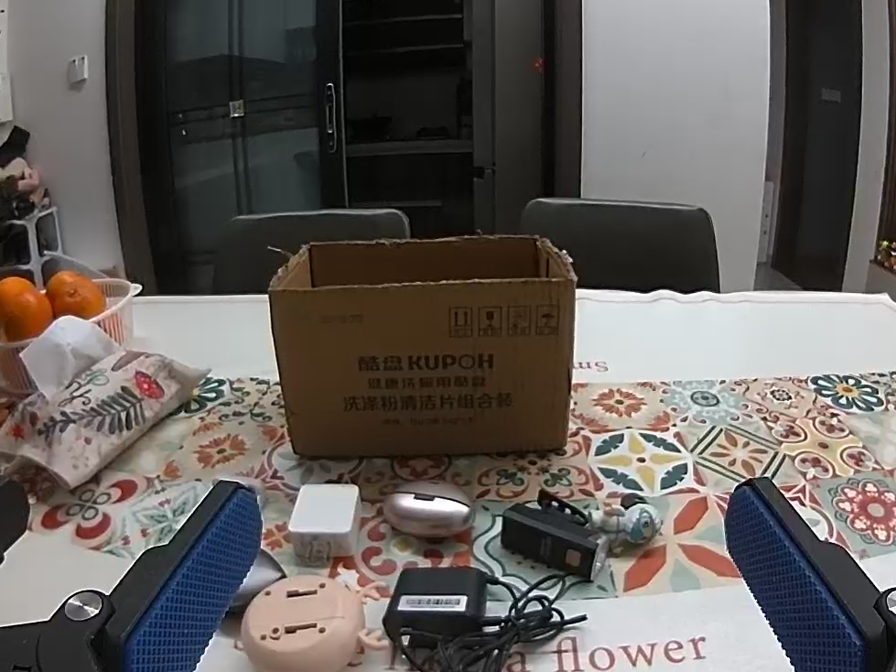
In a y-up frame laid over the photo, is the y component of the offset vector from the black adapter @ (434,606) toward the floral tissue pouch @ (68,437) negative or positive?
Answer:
Positive
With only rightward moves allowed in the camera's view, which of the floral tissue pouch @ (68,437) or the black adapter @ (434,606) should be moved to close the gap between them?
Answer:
The floral tissue pouch
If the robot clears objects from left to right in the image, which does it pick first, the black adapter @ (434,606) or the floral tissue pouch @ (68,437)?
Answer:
The floral tissue pouch
